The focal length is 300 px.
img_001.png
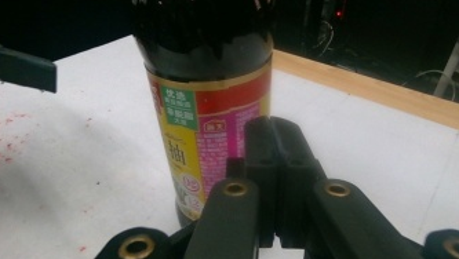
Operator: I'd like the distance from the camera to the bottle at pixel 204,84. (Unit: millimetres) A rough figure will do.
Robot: 125
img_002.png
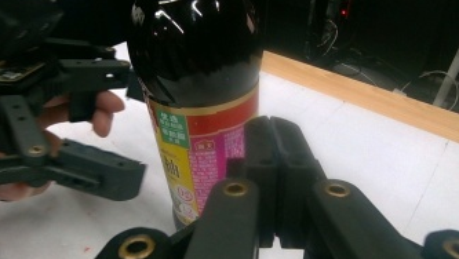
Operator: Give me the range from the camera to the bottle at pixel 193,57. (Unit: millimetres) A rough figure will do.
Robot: 123
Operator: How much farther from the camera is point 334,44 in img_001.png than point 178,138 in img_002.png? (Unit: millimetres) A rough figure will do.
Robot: 1722
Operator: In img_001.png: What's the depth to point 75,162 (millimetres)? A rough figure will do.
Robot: 285
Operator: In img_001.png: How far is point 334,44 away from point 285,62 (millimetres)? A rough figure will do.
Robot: 1568
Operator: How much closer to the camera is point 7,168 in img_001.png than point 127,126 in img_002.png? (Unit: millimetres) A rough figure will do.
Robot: 67
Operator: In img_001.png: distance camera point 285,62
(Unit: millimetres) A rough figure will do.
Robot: 478
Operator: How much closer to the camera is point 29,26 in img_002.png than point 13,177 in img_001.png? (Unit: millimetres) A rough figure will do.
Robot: 112
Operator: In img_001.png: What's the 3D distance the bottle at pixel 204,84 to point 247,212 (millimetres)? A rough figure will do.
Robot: 73
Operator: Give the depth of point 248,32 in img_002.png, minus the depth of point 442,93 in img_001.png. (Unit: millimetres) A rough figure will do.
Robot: -1226
